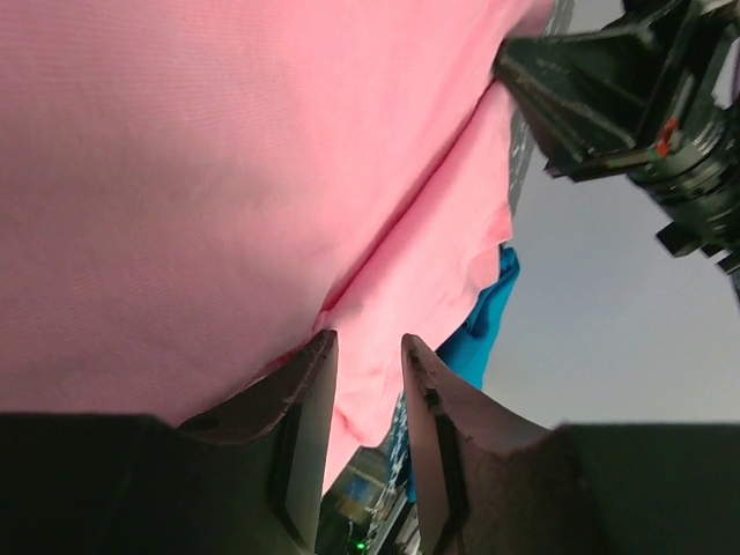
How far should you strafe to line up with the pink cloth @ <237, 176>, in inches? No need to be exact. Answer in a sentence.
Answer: In the left-right direction, the pink cloth @ <237, 176> is displaced from the claw by 1 inch to the left.
